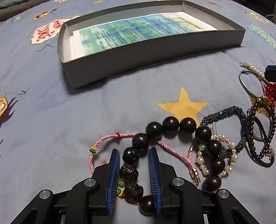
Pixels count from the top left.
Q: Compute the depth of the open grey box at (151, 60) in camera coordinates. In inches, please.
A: 6.7
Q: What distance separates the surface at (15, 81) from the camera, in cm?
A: 18.2
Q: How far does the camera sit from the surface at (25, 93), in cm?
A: 16.2
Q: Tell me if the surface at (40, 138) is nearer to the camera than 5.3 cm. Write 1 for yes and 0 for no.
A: 0
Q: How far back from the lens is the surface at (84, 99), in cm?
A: 15.0
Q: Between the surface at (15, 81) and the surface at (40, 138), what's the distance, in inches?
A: 5.8
